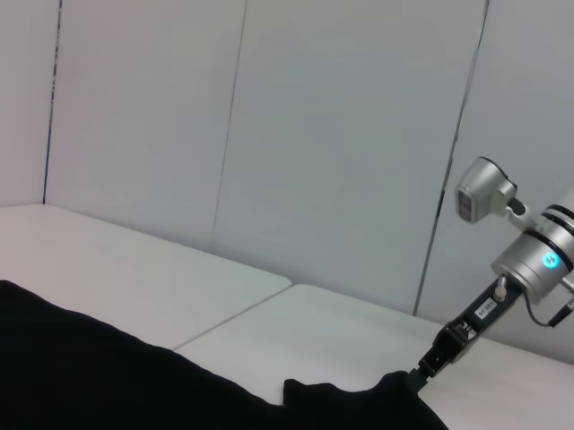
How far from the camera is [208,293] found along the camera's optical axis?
79.2cm

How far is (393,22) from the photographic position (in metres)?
0.830

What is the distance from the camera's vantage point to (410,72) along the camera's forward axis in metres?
0.826

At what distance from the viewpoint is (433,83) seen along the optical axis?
32.05 inches

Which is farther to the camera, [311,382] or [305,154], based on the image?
[305,154]

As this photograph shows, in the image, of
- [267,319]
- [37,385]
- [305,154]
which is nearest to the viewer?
[37,385]

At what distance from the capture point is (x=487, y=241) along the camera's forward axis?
805mm

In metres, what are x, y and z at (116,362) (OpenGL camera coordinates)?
(-0.162, -0.142, -0.540)

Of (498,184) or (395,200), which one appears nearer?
(498,184)

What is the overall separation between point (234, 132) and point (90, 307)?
41.6 centimetres

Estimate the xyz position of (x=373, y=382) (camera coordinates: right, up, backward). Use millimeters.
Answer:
(102, -183, -608)

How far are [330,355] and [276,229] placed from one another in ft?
1.078

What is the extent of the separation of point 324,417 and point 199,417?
11.4cm

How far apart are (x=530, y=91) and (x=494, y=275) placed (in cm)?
26.4

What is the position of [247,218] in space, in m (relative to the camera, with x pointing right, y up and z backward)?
(-0.059, 0.000, -0.969)

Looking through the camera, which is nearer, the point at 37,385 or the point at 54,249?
the point at 37,385

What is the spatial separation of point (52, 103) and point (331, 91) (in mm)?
593

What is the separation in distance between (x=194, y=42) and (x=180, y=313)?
0.513 m

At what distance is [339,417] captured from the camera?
511mm

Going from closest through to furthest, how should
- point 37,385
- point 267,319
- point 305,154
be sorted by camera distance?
point 37,385 < point 267,319 < point 305,154

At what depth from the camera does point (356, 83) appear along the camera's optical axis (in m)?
0.862

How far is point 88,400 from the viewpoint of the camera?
1.555ft

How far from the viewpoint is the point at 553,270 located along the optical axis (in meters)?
0.524
